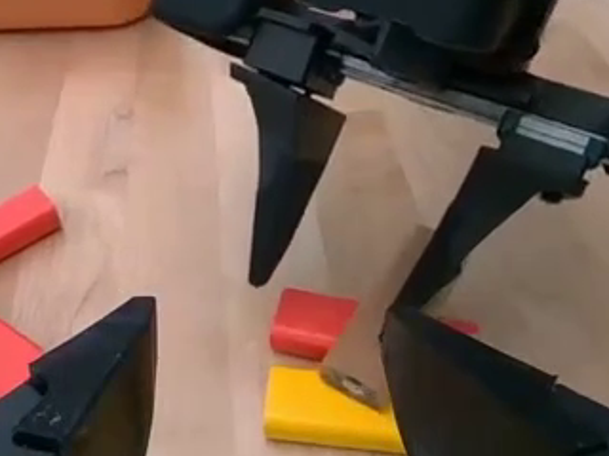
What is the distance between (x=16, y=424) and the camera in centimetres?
6.0

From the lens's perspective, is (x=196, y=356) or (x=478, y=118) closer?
(x=478, y=118)

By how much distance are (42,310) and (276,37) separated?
0.152 meters

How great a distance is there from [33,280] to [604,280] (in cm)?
24.7

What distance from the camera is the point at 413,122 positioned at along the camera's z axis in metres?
0.347

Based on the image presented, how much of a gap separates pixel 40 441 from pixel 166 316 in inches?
7.97

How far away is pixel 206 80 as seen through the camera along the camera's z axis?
376 millimetres

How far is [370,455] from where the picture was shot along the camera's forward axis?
219 millimetres

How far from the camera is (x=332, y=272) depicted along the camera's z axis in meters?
0.274

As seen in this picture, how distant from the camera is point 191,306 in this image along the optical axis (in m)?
0.260

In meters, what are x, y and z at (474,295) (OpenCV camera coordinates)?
(0.070, 0.028, 0.267)

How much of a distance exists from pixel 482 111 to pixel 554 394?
0.458 feet

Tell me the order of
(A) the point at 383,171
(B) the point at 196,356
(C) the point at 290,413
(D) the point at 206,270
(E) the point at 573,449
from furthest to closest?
(A) the point at 383,171
(D) the point at 206,270
(B) the point at 196,356
(C) the point at 290,413
(E) the point at 573,449

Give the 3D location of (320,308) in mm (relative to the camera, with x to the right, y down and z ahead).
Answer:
(5, 32, 244)

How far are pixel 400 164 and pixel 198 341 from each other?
0.466ft

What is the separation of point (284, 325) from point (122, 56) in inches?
9.65

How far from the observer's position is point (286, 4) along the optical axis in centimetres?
22.3

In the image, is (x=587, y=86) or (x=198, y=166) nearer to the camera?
(x=198, y=166)

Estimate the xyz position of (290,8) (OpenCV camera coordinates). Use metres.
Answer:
(-0.006, -0.079, 0.223)

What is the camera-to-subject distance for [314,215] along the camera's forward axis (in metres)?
0.298

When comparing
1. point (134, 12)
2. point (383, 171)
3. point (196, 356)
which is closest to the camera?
point (196, 356)

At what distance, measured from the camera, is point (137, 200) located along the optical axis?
303 mm

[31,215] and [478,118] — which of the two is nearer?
[478,118]
